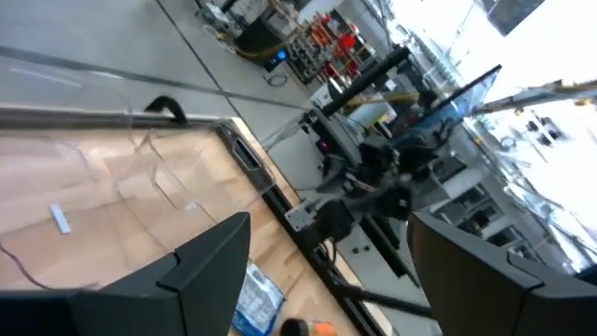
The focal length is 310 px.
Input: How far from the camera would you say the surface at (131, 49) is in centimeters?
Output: About 254.0 centimetres
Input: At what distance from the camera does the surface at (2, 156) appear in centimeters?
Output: About 35.9 centimetres
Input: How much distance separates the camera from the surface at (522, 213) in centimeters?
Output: About 433.6 centimetres
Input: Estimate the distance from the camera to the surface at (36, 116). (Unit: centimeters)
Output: About 40.8 centimetres
